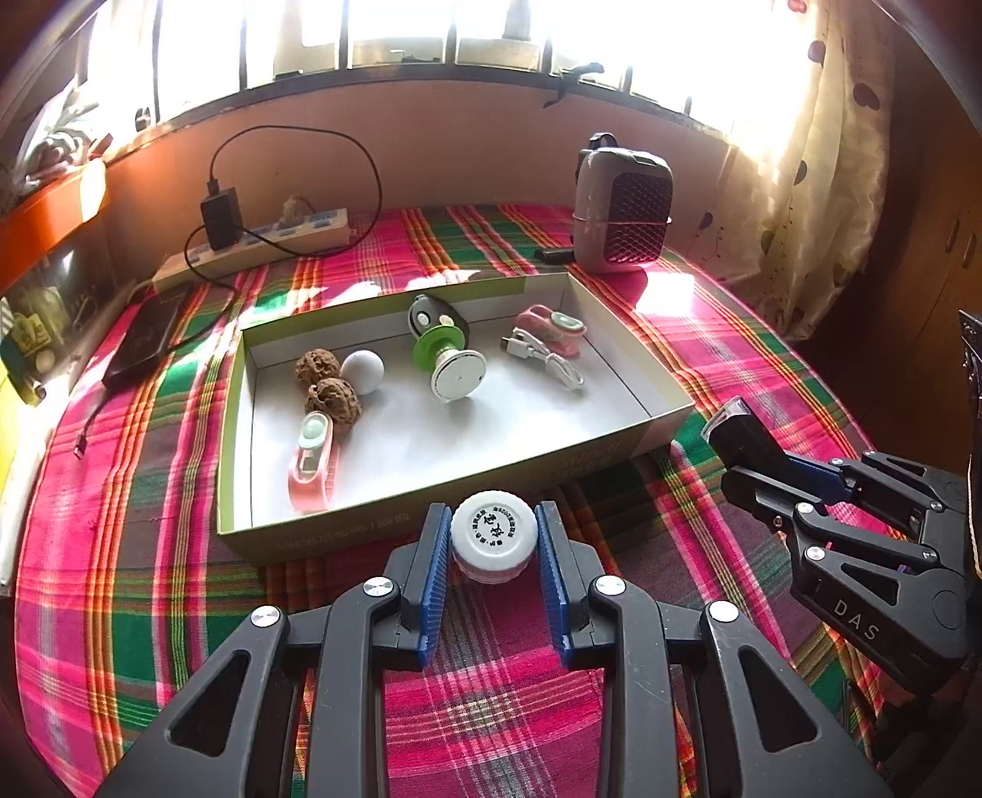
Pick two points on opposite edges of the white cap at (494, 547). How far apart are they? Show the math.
True size ~ 2.9 cm
Edge pixels: (494, 490), (494, 583)
Size in the image = 583 - 490 = 93 px
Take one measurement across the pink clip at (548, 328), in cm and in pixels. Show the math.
True size ~ 4.4 cm
Edge pixels: (519, 315), (577, 341)
Size in the image = sqrt((577 - 519)**2 + (341 - 315)**2) = 64 px
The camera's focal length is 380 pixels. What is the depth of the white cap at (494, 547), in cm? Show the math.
Depth = focal length * true size / size in the image = 380 * 2.9 / 93 = 11.8 cm
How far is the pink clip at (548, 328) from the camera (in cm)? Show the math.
Depth = focal length * true size / size in the image = 380 * 4.4 / 64 = 26.1 cm
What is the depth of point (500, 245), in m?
0.392
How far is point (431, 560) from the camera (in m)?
0.090
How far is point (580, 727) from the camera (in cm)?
11.1
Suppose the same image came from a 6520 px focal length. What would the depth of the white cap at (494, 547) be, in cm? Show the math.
Depth = focal length * true size / size in the image = 6520 * 2.9 / 93 = 203.3 cm
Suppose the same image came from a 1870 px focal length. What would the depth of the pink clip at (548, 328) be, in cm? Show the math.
Depth = focal length * true size / size in the image = 1870 * 4.4 / 64 = 128.6 cm
